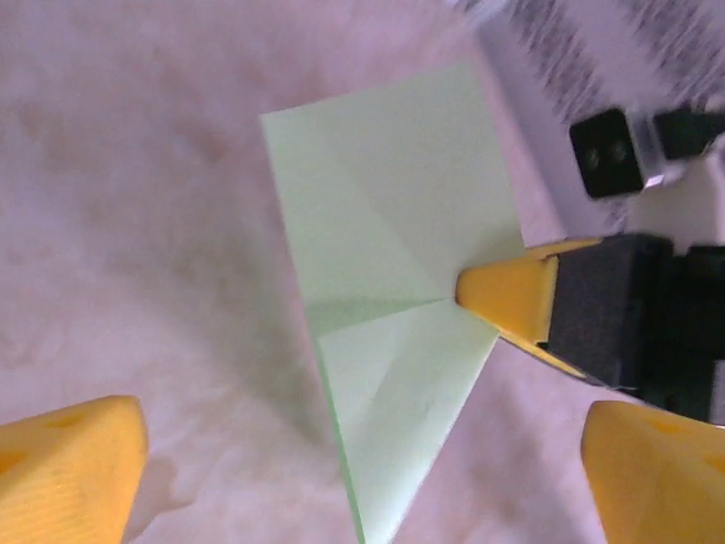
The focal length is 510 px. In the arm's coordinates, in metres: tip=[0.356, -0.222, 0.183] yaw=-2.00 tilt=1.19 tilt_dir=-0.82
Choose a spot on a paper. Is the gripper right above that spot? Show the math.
Paper: pixel (395, 188)
Going straight down, the gripper lands at: (65, 495)
Gap right in the image ≈ 0.059 m
Gap up in the image ≈ 0.114 m
Image right, in the arm's axes = (cos(yaw), sin(yaw)) = (cos(-2.00), sin(-2.00)) = (-0.416, -0.909)
Image up, in the arm's axes = (-sin(yaw), cos(yaw)) = (0.909, -0.416)
Move = gap right × image right + gap up × image up = 0.059 × (-0.416, -0.909) + 0.114 × (0.909, -0.416) = (0.079, -0.101) m
New position = tip + move = (0.356, -0.222) + (0.079, -0.101) = (0.435, -0.323) m
Distance to move = √(0.079² + (-0.101)²) = 0.128 m
Lined up (within 0.02 m)? 0.128 ≥ 0.02, so no
